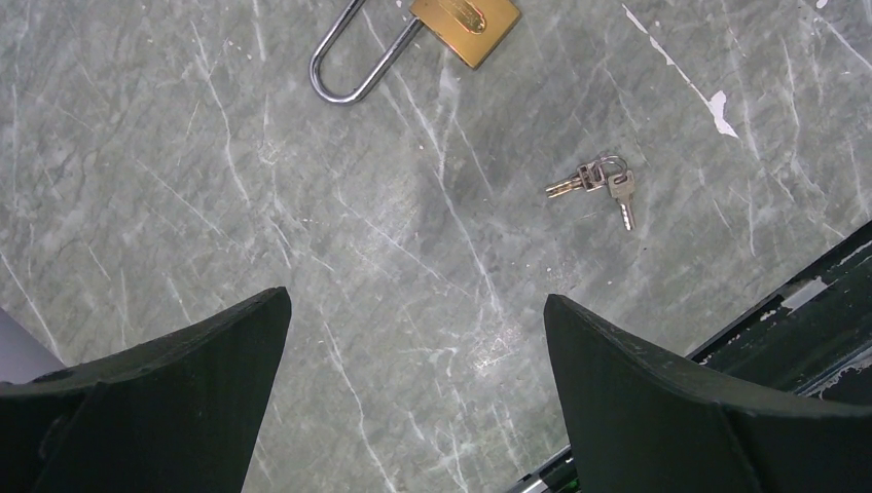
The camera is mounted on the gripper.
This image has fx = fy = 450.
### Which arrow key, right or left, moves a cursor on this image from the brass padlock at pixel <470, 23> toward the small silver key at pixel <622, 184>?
right

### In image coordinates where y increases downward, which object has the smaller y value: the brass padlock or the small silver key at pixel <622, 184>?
the brass padlock

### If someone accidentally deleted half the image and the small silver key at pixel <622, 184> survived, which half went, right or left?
left

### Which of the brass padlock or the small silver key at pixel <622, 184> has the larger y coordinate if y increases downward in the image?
the small silver key

